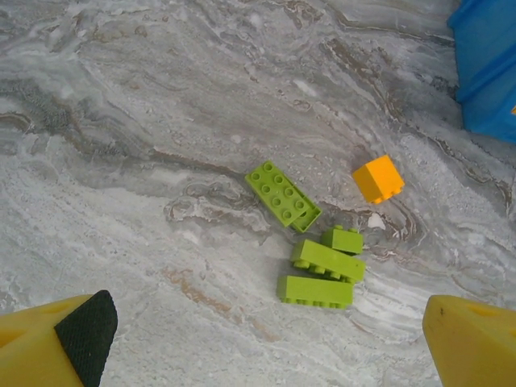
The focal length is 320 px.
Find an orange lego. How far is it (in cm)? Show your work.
Location: (379, 181)
Opposite edges: (360, 191), (397, 170)
Size in the image = √((397 − 360)² + (191 − 170)²) = 43 px
Physical size ≈ 4.4 cm
Depth = focal length × physical size / size in the image = 320 × 4.4 / 43 = 32.7 cm
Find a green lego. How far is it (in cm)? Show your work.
Location: (314, 292)
Opposite edges: (276, 288), (352, 296)
Size in the image = √((352 − 276)² + (296 − 288)²) = 76 px
Physical size ≈ 6.9 cm
Depth = focal length × physical size / size in the image = 320 × 6.9 / 76 = 29.1 cm
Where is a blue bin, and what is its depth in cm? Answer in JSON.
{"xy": [482, 24], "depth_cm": 42.0}
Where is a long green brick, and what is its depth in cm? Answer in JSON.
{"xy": [321, 260], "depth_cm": 29.2}
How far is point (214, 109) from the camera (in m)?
0.349
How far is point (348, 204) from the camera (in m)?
0.351
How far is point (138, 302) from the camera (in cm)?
27.6
